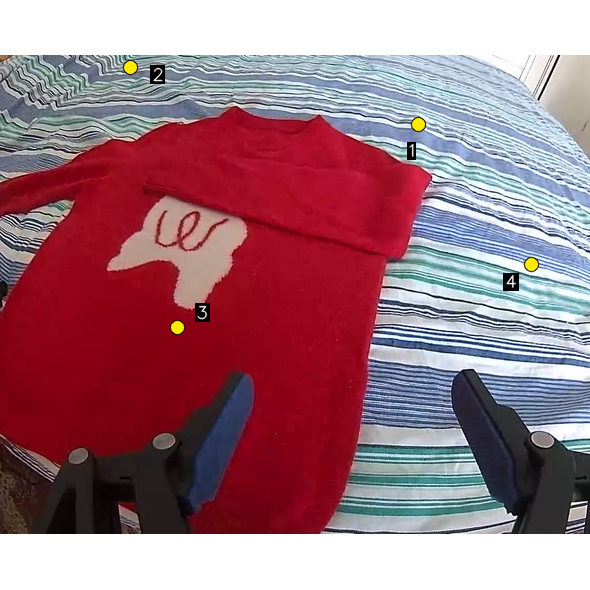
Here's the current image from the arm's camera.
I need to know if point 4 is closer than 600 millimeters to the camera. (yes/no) yes
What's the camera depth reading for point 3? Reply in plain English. From the lens, point 3 is about 233 millimeters away.
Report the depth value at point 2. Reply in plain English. The image puts point 2 at a depth of 655 millimeters.
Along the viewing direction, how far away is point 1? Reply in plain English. The image puts point 1 at a depth of 469 millimeters.
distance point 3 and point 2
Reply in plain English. Between point 3 and point 2, the distance is 861 millimeters.
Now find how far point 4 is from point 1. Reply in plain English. From point 1 to point 4 it is 314 millimeters.
